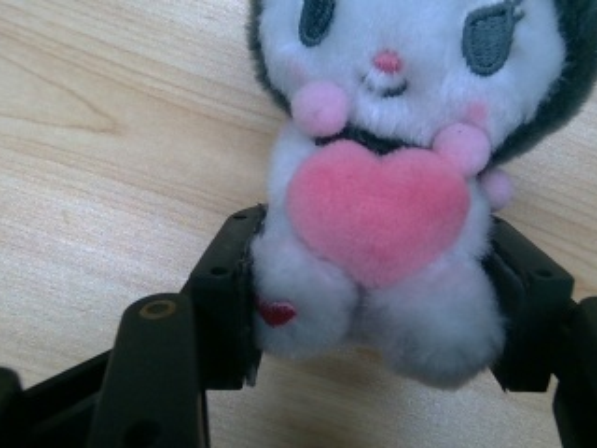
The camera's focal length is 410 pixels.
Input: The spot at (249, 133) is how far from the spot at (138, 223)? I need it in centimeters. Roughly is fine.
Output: 4 cm
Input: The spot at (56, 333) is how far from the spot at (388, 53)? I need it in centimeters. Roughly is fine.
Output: 12 cm
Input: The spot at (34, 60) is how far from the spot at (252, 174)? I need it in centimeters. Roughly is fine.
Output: 7 cm
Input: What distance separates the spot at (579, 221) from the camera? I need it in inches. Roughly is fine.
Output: 4 in
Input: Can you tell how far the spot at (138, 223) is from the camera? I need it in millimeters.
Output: 118 mm
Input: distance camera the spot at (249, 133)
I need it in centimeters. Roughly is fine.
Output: 12 cm
